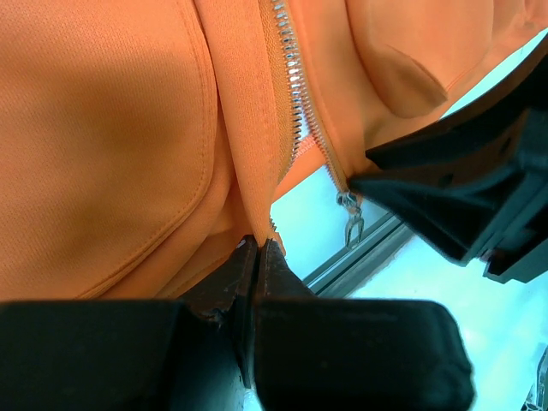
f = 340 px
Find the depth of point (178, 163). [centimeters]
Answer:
13.3 cm
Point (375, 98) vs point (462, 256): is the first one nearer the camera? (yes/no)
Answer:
no
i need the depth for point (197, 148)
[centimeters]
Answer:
13.5 cm
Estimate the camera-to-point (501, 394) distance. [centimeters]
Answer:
51.0 cm
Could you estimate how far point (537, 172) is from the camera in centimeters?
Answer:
10.1 cm
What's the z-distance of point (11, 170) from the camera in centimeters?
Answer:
10.2 cm
